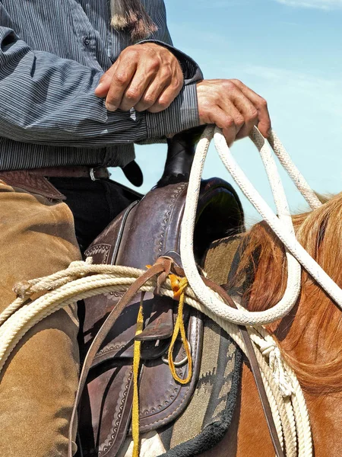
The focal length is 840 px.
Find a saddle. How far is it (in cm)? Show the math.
Location: (159, 312)
Opposite edges: (107, 456), (191, 139)
Size in the image = √((191 - 107)² + (456 - 139)²) = 328 px
Physical size ≈ 42.7 cm
Depth = focal length × physical size / size in the image = 840 × 42.7 / 328 = 109.4 cm
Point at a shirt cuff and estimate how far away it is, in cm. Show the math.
Location: (183, 61)
Opposite edges: (144, 39), (201, 79)
Size in the image = √((201 - 144)² + (79 - 39)²) = 70 px
Physical size ≈ 9.9 cm
Depth = focal length × physical size / size in the image = 840 × 9.9 / 70 = 118.8 cm
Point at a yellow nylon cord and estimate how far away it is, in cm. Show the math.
Location: (181, 328)
Opposite edges: (177, 278), (181, 383)
Size in the image = √((181 - 177)² + (383 - 278)²) = 105 px
Physical size ≈ 13.2 cm
Depth = focal length × physical size / size in the image = 840 × 13.2 / 105 = 105.6 cm
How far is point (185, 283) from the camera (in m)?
1.06
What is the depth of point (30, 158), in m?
1.18
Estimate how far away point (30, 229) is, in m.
1.11
